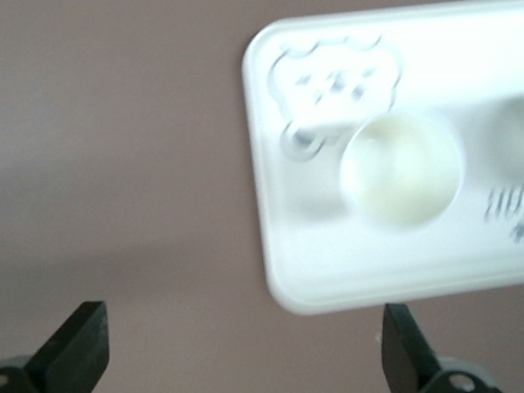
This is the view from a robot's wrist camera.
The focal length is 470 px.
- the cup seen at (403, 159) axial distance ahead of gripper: 21.0 cm
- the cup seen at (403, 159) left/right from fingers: Right by 11.2 cm
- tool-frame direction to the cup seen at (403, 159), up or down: Up
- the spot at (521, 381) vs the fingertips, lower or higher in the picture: Lower
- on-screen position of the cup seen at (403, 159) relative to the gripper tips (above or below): Above
